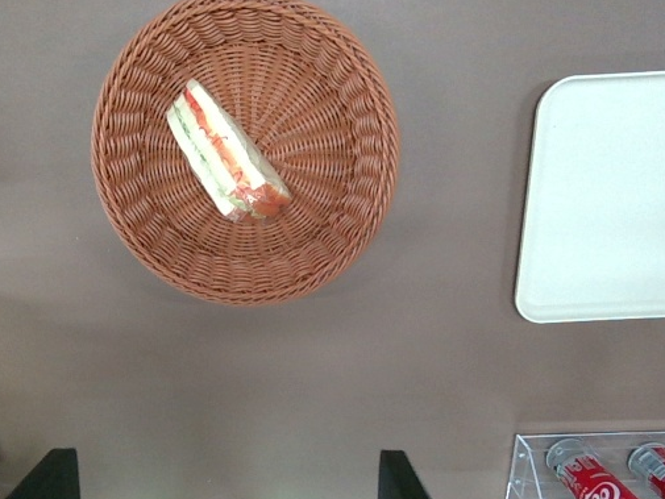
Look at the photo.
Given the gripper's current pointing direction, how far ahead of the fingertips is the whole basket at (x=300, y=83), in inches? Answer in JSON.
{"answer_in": 14.7}
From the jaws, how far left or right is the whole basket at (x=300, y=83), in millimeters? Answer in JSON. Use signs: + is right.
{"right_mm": 44}
